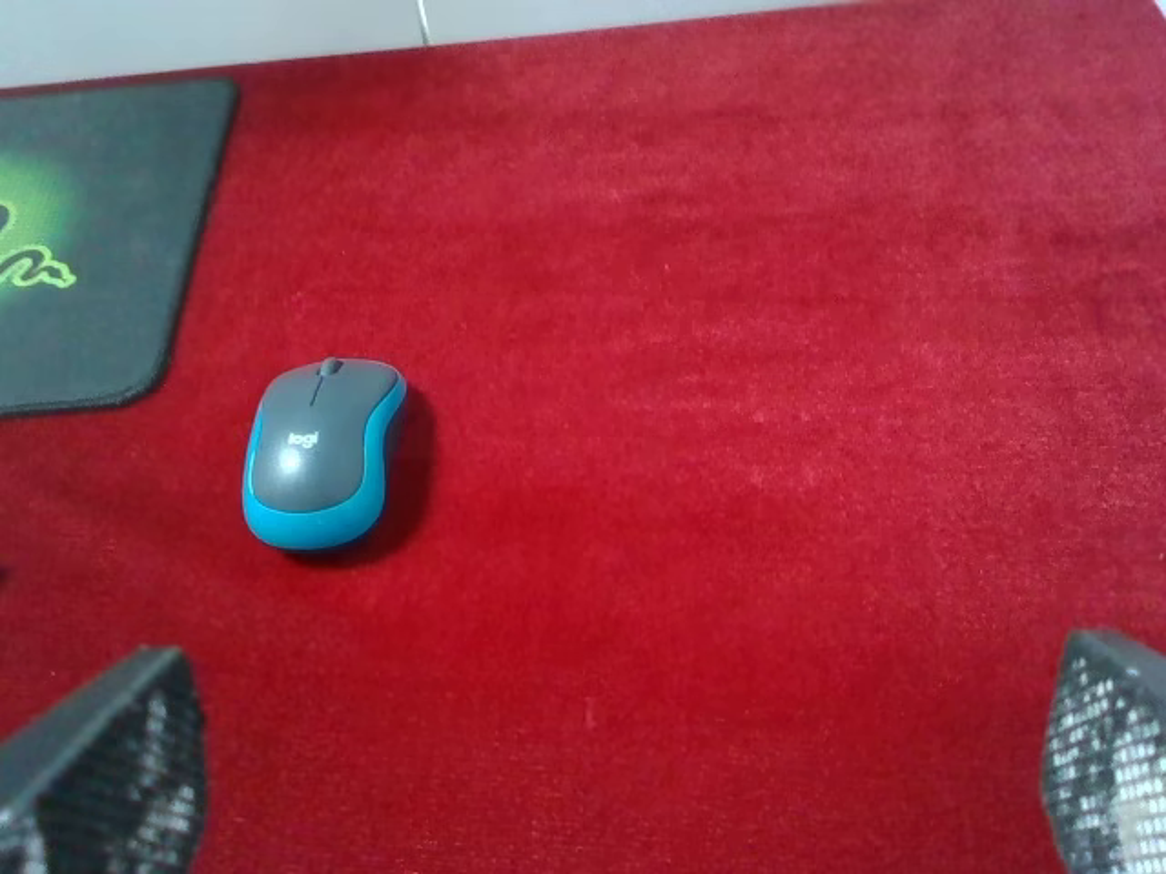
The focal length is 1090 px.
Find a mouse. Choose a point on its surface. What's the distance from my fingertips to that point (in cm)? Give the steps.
Where the fingertips would meet: at (621, 725), depth ≈ 12.0 cm
Mouse: at (325, 417), depth ≈ 42.5 cm
Forward = object depth - fingertip depth = 42.5 - 12.0 = 30.5 cm
Right of the fingertips ≈ -10.3 cm
Down from the fingertips ≈ -4.1 cm
Distance = √(forward² + right² + down²) = √(30.5² + (-10.3)² + (-4.1)²) = 32.5 cm
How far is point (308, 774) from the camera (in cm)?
37.6
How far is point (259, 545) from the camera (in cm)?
43.6
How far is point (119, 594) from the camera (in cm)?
42.9
